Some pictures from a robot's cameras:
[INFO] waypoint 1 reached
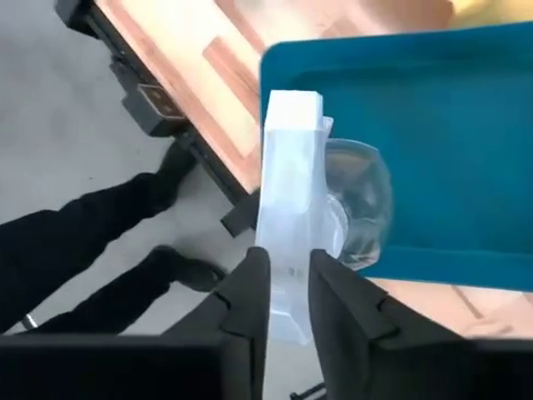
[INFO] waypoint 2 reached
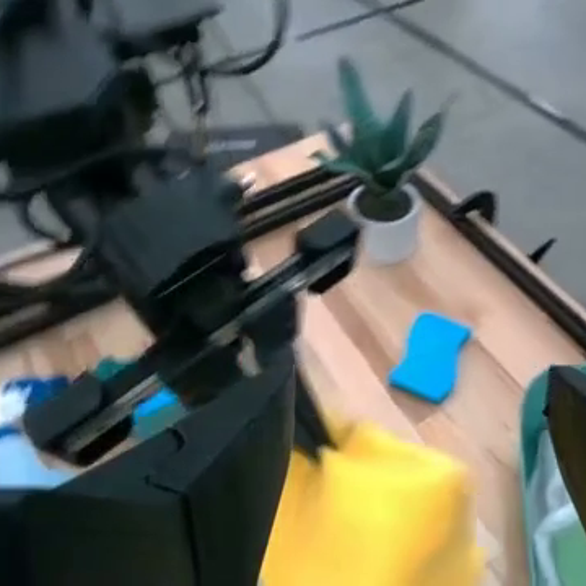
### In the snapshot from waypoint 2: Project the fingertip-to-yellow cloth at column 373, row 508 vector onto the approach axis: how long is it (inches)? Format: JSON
{"answer_in": 3.4}

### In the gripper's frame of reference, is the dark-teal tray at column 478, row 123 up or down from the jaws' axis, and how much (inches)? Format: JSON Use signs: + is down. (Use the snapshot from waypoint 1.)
{"down_in": -0.4}

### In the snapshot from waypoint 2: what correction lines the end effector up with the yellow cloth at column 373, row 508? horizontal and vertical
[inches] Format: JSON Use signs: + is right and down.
{"right_in": -0.4, "down_in": 4.4}

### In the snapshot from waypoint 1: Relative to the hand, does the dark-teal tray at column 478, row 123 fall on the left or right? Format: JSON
{"answer": "right"}

